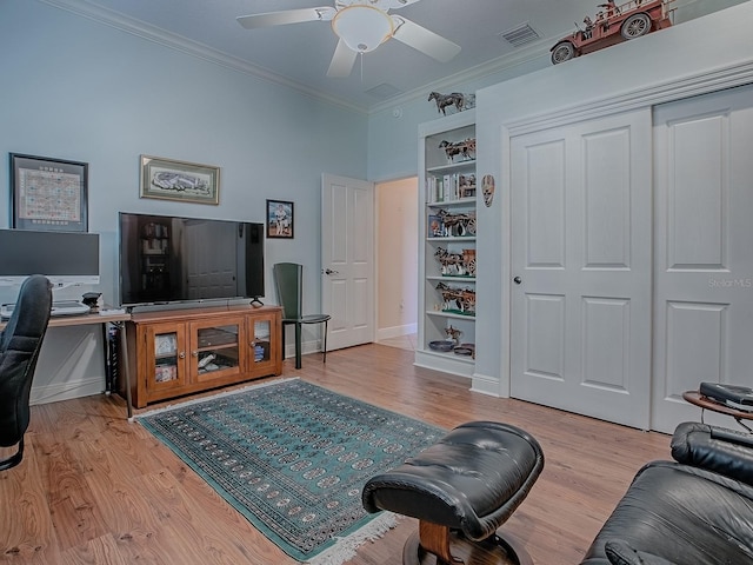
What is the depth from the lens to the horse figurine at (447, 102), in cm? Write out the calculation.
Opposite edges: (427, 100), (464, 102)
True span across the view ≈ 36.5 cm
Span in the image = √((464 − 427)² + (102 − 100)²) = 37 px
Focal length ≈ 410 px
Distance = focal length × true span ÷ span in the image = 410 × 36.5 ÷ 37 = 404.5 cm
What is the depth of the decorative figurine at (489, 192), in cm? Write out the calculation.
Opposite edges: (488, 174), (488, 207)
True span across the view ≈ 26.7 cm
Span in the image = 207 − 174 = 33 px
Distance = focal length × true span ÷ span in the image = 410 × 26.7 ÷ 33 = 331.7 cm
